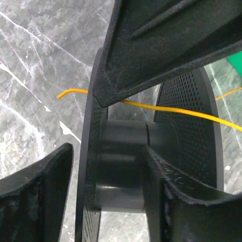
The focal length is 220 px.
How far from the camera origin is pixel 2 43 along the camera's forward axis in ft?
0.949

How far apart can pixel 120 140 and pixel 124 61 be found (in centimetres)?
8.1

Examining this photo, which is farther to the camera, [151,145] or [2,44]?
[2,44]

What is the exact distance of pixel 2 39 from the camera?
0.289 metres

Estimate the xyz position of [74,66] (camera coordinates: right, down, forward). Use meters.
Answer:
(-0.063, -0.074, 0.293)

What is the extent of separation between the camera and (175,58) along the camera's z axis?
0.093 meters

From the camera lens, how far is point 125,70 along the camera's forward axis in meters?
0.101

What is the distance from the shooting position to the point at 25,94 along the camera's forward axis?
293 mm

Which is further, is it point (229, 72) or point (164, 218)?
point (229, 72)

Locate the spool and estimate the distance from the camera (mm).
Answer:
(191, 151), 160 mm

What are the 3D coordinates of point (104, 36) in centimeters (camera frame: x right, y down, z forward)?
(-2.3, -11.4, 29.1)

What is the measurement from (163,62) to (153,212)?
0.065m

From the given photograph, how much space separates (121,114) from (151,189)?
0.203 meters

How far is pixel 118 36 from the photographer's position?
0.318 feet

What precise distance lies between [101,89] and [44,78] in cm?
21.2

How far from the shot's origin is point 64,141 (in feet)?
0.973

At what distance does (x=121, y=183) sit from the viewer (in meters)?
0.161

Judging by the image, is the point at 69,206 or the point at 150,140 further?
the point at 69,206
